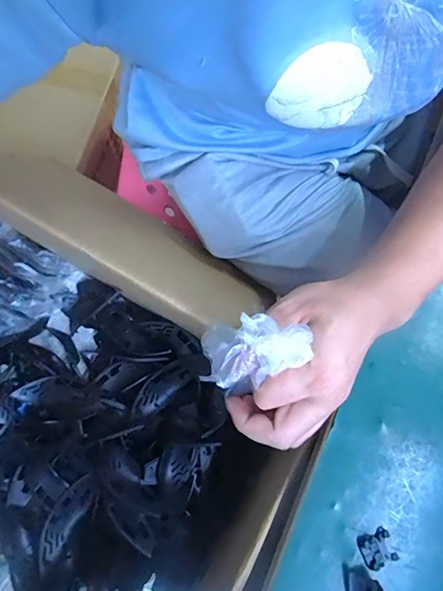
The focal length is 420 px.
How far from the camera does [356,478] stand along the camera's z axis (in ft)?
1.082

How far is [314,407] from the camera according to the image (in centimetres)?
28.5

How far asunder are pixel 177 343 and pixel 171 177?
185 mm

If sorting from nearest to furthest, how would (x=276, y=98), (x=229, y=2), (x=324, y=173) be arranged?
(x=229, y=2)
(x=276, y=98)
(x=324, y=173)

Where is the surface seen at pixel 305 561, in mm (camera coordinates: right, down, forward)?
(63, 202, 318)

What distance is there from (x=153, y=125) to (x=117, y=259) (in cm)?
14.9

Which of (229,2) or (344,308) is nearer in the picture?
(229,2)

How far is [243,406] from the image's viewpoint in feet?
1.015

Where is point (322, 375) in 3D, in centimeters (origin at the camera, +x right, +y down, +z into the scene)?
(6.7, 5.3, 27.7)

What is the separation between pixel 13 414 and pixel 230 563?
0.290 metres

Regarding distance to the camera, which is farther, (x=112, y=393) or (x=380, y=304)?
(x=112, y=393)

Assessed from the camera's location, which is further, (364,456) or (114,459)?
(114,459)

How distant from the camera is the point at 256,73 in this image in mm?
278

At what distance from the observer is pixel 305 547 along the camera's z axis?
0.319 metres

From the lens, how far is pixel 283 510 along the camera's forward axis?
333 mm

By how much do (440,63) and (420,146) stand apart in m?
0.217

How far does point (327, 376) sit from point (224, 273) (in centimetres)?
22.3

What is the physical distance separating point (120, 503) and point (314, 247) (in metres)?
0.333

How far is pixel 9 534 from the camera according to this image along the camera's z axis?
0.451 m

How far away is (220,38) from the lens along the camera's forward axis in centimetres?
25.9

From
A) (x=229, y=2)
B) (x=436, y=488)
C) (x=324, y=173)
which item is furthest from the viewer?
(x=324, y=173)

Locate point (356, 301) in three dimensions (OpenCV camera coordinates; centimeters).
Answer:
(9.8, 0.4, 30.4)

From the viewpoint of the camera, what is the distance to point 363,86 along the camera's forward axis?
30.9 centimetres
